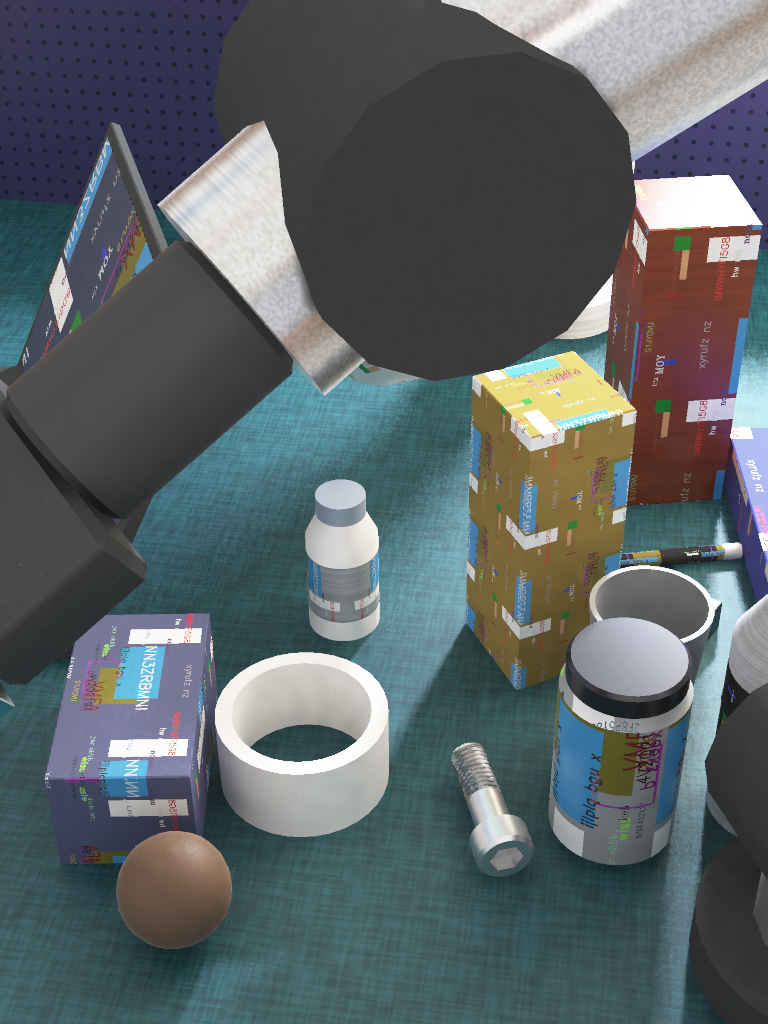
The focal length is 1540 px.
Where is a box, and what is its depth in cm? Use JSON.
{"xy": [682, 331], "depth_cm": 97.8}
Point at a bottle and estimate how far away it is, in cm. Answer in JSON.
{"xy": [342, 563], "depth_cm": 91.4}
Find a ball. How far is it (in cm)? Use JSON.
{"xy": [174, 890], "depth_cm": 73.4}
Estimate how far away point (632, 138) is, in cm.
44.4
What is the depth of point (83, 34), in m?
1.34
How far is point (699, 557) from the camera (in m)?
1.00
